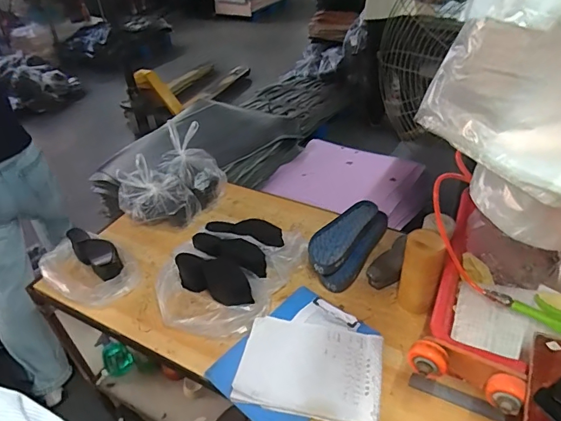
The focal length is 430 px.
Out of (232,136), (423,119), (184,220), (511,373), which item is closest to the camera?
(423,119)

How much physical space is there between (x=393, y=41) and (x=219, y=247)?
754 millimetres

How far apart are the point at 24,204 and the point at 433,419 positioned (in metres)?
1.543

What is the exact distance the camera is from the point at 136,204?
1259mm

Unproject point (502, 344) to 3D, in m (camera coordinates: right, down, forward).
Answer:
(0.428, 0.258, 0.829)

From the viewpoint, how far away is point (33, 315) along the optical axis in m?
1.531

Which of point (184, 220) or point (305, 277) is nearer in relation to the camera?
point (305, 277)

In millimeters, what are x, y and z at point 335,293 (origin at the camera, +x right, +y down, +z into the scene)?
(132, 200, 1039)

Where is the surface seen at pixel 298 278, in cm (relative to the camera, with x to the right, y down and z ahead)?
(4.4, 17.2, 108.2)

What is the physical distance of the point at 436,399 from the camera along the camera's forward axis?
0.834m

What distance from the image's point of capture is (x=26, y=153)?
1479 millimetres

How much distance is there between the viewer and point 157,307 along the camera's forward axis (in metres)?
1.061

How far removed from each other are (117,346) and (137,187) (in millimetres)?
566

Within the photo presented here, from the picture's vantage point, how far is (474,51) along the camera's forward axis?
48.5 centimetres

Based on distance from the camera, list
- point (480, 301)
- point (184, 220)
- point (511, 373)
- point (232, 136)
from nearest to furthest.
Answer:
point (511, 373), point (480, 301), point (184, 220), point (232, 136)

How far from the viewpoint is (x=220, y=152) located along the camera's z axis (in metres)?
2.234

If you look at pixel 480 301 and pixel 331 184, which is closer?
pixel 480 301

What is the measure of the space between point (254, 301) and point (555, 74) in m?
0.745

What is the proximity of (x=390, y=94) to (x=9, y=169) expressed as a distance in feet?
7.201

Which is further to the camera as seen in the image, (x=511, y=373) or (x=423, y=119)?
(x=511, y=373)

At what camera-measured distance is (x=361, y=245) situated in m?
1.116

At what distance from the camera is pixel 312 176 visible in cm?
210.8

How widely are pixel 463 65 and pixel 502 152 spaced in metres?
0.110
